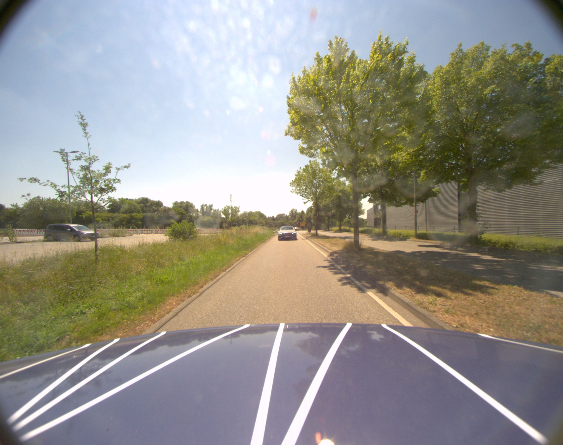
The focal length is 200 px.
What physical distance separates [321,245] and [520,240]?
1146 centimetres

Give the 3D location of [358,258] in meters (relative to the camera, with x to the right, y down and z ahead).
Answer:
(2.94, 1.29, 7.67)

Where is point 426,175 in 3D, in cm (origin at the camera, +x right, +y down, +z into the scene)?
(898, -309, 1237)

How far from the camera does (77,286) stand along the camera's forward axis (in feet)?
14.2

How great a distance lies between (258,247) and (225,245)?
2.33 metres

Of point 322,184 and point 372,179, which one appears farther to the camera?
point 322,184

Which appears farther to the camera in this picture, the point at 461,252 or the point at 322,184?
the point at 322,184

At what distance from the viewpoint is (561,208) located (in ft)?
49.8

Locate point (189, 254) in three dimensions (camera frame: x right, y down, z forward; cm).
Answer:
(-450, 144, 956)

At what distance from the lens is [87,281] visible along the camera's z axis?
4.67m

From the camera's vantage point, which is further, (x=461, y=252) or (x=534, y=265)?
(x=461, y=252)

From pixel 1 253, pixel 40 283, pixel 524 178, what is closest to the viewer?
pixel 40 283

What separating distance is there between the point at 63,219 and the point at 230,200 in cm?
4455

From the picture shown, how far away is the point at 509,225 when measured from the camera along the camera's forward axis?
61.3 ft

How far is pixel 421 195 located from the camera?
17.3 metres

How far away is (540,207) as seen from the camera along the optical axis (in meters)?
16.4

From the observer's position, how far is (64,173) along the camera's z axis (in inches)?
227

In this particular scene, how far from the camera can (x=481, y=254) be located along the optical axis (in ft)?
26.3

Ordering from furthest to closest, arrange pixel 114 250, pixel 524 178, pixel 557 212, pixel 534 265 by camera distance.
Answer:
pixel 557 212 > pixel 524 178 > pixel 114 250 > pixel 534 265

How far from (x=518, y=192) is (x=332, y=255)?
70.8 feet

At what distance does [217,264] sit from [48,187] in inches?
205

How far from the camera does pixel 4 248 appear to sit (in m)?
14.9

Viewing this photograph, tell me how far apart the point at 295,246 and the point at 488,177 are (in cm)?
1104
